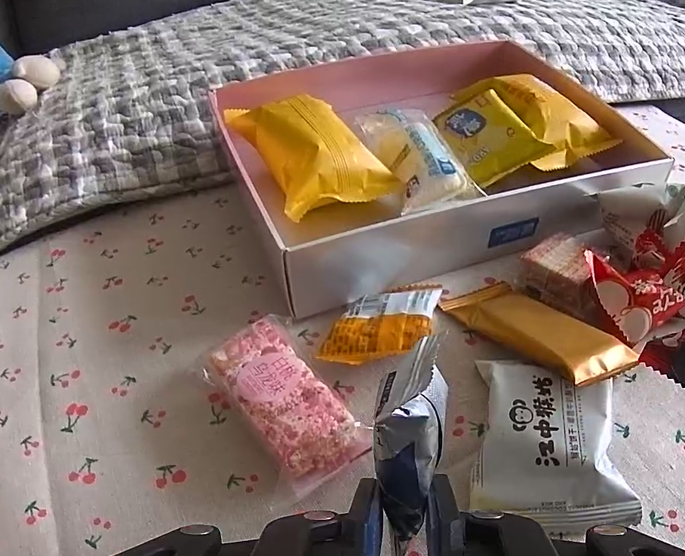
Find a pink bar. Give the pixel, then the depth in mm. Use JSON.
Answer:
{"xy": [281, 400], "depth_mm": 213}

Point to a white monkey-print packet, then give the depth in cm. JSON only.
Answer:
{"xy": [548, 438], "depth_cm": 18.9}

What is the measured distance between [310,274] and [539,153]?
0.162m

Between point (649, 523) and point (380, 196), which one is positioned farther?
point (380, 196)

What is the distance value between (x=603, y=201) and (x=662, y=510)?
16.5cm

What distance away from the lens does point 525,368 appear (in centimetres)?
22.1

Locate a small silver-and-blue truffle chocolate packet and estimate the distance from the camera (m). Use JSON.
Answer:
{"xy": [409, 438], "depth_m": 0.116}

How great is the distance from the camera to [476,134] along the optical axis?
0.345 metres

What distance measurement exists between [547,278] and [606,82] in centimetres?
34.0

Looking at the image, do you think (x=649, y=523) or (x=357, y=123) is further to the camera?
(x=357, y=123)

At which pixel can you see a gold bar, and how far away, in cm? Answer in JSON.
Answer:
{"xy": [545, 340], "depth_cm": 22.3}

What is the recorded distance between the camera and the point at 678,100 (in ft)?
1.736

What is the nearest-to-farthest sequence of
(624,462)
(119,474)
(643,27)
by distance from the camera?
(624,462) < (119,474) < (643,27)

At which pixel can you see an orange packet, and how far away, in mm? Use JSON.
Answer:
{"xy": [379, 325], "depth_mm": 244}

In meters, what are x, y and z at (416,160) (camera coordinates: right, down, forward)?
(0.043, -0.072, 0.336)

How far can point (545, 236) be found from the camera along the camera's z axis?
306mm

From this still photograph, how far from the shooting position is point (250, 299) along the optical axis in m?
0.306

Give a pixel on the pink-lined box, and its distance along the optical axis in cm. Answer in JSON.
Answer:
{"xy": [409, 264], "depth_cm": 28.4}

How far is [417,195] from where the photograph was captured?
32.1 cm

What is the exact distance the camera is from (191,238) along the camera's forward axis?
0.364 metres

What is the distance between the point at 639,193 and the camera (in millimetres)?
269

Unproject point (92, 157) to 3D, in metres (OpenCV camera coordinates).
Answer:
(-0.192, -0.097, 0.397)

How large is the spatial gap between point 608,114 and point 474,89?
0.320 feet
